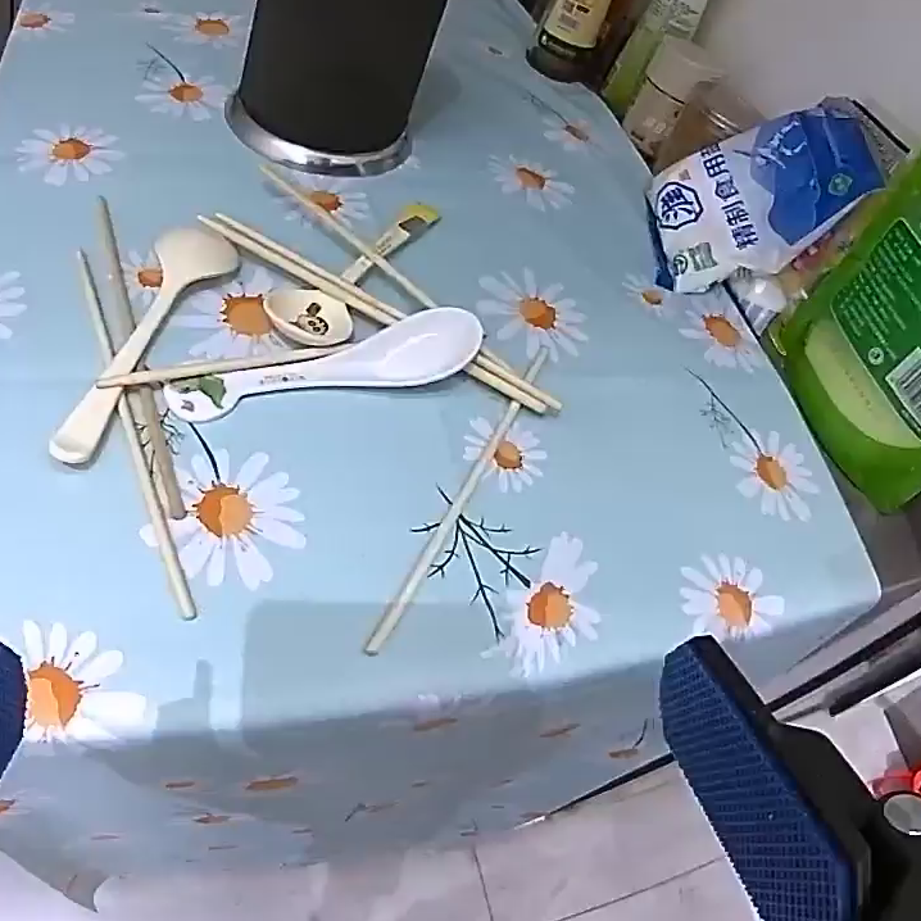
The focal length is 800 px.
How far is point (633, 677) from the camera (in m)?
0.312
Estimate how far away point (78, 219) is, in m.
0.380
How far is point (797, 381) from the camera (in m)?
0.437
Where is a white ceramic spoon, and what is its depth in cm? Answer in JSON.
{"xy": [426, 348], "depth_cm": 35.5}
